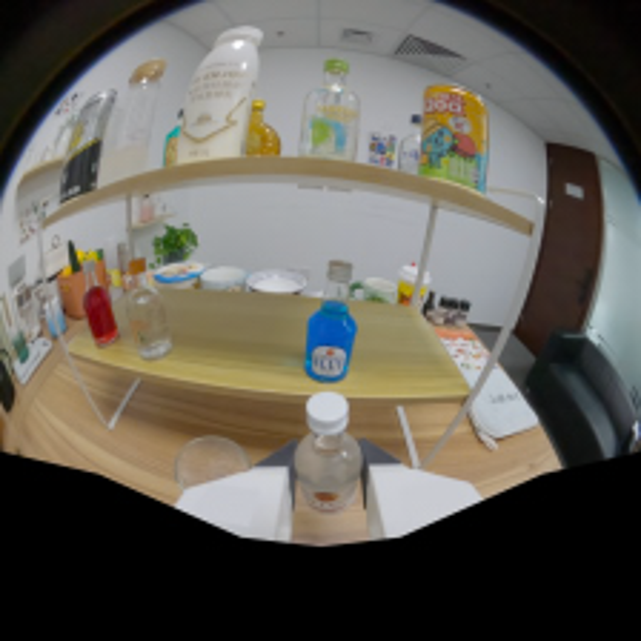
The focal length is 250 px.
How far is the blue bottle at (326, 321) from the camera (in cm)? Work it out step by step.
Real size ≈ 3.3 cm
Edge pixels: (310, 321), (353, 321)
Size in the image = 353 − 310 = 43 px
Distance = focal length × real size / size in the image = 250 × 3.3 / 43 = 19.2 cm
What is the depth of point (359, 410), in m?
0.386
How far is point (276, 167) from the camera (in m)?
0.114
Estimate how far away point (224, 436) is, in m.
0.313
